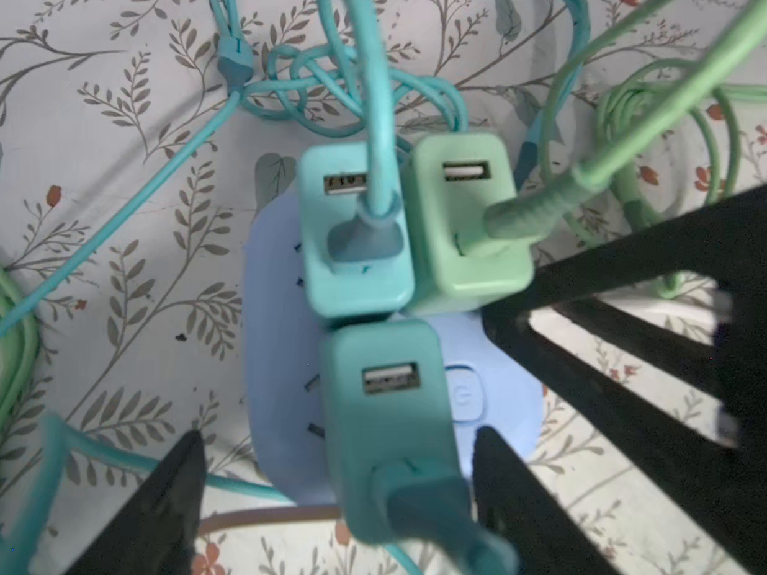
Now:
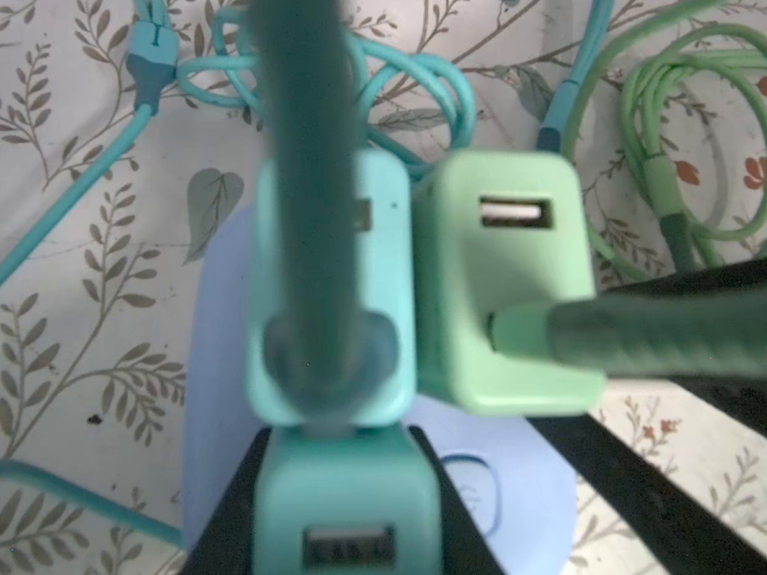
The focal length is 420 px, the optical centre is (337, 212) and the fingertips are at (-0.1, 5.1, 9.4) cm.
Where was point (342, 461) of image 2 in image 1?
[381, 328]
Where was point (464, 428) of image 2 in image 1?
[456, 345]
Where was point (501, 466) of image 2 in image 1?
[484, 372]
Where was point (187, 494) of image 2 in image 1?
[251, 392]
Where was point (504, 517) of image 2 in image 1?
[489, 408]
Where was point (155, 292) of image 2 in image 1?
[228, 244]
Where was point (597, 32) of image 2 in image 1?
[575, 64]
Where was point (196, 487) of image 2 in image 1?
[258, 382]
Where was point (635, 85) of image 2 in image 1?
[606, 105]
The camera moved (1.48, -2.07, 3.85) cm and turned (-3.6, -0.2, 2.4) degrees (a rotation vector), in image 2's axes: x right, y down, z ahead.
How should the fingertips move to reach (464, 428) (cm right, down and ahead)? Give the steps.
Match in image 1: (456, 345)
Lens distortion: small
With the camera's turn undone = (456, 345) rotated by (3.6, 0.2, -2.4) degrees = (460, 312)
Disparity in y = 312 − 428 = -116 px
Pixels from centre = 312 − 212 = 100 px
Depth = (focal length × move down − pixels from centre × move ahead) / disparity = (420 × (-2.07) − 100 × 3.85) / (-116) = (-869.4 − 385) / (-116) = -1254.4 / (-116) = 10.8 cm
Right of the camera ≈ 3.3 cm
Down from the camera ≈ 5.2 cm
From the fingertips = (right, down, depth) − fingertips = (3.3, 5.2, 10.8) − (-0.1, 5.1, 9.4) = (3.4, 0.1, 1.4) cm
Is that point where the fingertips would close? maybe
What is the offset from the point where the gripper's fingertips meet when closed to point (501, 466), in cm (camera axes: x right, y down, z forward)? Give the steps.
Match in image 1: (484, 372)
Lens distortion: small
With the camera's turn undone = (484, 372) rotated by (3.6, 0.2, -2.4) degrees = (488, 336)
Disparity in y = 336 − 466 = -130 px
Pixels from centre = 336 − 212 = 124 px
Depth = (focal length × move down − pixels from centre × move ahead) / disparity = (420 × (-2.07) − 124 × 3.85) / (-130) = (-869.4 − 477.4) / (-130) = -1346.8 / (-130) = 10.4 cm
Right of the camera ≈ 4.1 cm
Down from the camera ≈ 5.9 cm
From the fingertips = (right, down, depth) − fingertips = (4.1, 5.9, 10.4) − (-0.1, 5.1, 9.4) = (4.2, 0.8, 1.0) cm
Is that point where the fingertips would close? maybe
